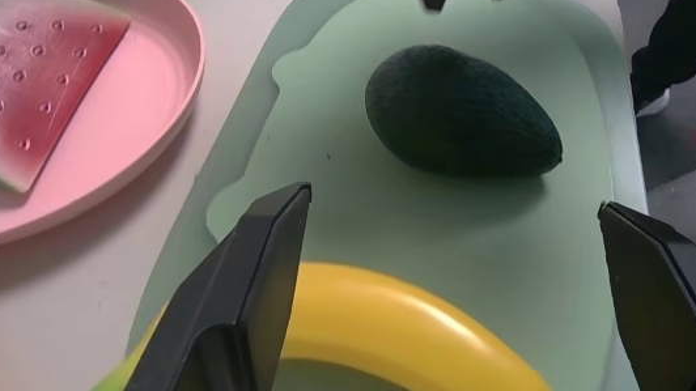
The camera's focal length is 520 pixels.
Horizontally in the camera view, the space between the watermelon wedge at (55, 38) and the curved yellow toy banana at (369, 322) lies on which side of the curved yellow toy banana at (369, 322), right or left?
Left
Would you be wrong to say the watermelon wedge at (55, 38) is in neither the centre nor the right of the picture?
No
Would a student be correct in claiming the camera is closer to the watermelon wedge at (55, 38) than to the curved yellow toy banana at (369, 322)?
No
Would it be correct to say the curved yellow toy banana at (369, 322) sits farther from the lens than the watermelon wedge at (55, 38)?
No
